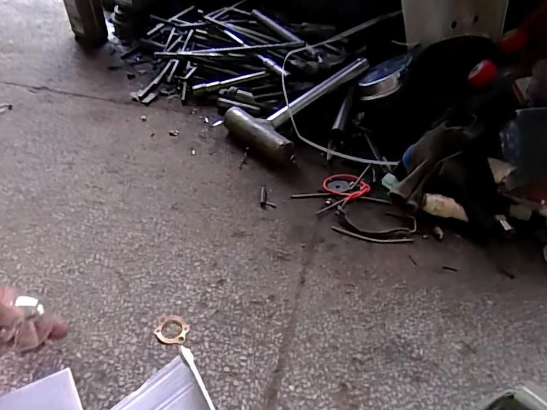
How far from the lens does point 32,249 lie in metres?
0.538

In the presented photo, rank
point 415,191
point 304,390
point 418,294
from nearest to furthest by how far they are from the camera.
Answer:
1. point 304,390
2. point 418,294
3. point 415,191

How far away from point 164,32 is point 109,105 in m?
0.297

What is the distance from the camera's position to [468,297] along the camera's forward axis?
0.517 metres

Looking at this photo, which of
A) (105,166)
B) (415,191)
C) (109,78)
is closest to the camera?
(415,191)

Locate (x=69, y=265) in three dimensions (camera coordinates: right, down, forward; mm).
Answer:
(-261, 77, 523)

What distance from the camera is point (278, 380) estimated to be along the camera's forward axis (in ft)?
1.405

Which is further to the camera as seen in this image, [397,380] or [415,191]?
[415,191]

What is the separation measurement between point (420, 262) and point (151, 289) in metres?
0.355

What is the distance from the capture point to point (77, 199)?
611 millimetres

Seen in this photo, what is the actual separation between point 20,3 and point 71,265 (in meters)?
0.979

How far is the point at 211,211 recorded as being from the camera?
1.984 ft

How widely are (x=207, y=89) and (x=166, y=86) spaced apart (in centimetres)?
8.9

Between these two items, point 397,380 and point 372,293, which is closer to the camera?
point 397,380

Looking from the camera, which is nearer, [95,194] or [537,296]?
[537,296]

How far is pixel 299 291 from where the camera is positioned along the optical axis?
0.509 m

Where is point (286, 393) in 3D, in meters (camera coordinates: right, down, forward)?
(0.013, 0.194, 0.419)

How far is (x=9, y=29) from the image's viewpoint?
0.994 meters

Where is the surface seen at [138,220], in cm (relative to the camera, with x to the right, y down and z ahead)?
(-19.5, 2.2, 58.7)

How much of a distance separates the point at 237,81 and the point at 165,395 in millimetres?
669

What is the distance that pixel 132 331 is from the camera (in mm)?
460

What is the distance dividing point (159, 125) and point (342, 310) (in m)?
0.483

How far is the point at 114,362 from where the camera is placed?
17.07 inches
